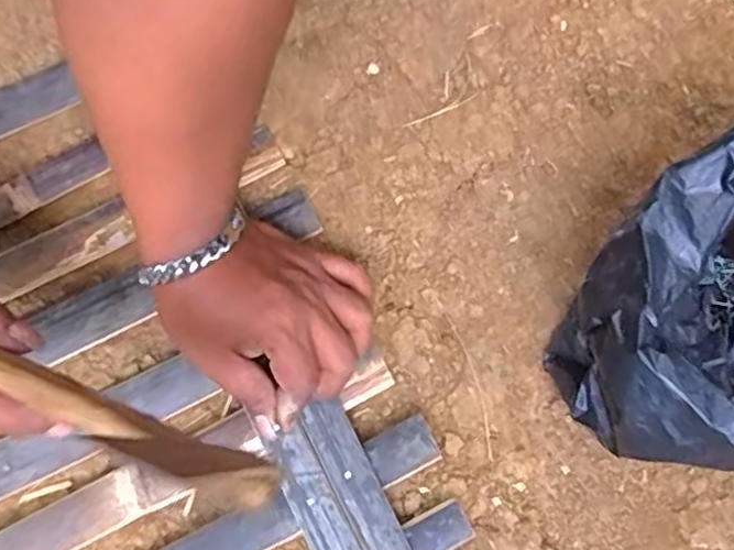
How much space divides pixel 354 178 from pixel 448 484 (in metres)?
0.216

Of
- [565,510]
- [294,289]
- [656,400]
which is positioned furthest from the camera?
[565,510]

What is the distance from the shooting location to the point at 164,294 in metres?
0.405

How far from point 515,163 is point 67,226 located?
0.306 m

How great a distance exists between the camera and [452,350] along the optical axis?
462 mm

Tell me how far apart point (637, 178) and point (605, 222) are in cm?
3.8

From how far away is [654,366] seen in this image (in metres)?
0.347

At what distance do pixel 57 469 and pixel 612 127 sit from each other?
1.399 feet

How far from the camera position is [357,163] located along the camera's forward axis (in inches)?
19.26

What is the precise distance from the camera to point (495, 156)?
1.580ft

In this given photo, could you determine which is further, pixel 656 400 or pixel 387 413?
pixel 387 413

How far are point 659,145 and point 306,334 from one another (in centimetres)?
27.7

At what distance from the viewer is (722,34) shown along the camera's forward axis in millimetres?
470

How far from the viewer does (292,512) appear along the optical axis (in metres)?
0.432

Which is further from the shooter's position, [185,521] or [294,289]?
[185,521]

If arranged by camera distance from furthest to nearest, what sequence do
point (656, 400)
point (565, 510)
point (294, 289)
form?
point (565, 510), point (294, 289), point (656, 400)

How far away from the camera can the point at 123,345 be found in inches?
18.41

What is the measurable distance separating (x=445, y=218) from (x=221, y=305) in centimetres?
17.1

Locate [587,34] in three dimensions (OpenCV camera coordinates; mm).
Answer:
(158, -173, 482)

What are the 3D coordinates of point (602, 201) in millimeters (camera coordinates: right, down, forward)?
(165, -51, 472)

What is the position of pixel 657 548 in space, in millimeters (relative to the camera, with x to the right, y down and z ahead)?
(188, 177, 440)

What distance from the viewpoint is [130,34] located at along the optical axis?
270 mm

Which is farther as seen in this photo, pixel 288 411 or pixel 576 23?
pixel 576 23
